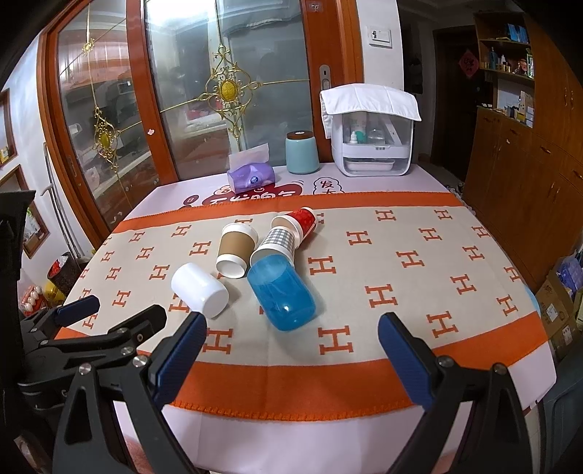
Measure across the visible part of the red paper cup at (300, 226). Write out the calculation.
True size ~ 5.7 cm
Endpoints: (286, 213), (309, 234)
Size in pixels = sqrt((309 - 286)**2 + (234 - 213)**2) = 31 px
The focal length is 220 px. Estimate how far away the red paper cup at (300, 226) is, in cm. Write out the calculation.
Distance from the camera = focal length * true size / size in pixels = 220 * 5.7 / 31 = 40.5 cm
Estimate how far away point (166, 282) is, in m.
0.405
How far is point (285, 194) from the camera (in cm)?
62.5
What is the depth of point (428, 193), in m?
0.573
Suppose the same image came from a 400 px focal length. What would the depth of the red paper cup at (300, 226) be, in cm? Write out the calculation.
Distance from the camera = focal length * true size / size in pixels = 400 * 5.7 / 31 = 73.5 cm
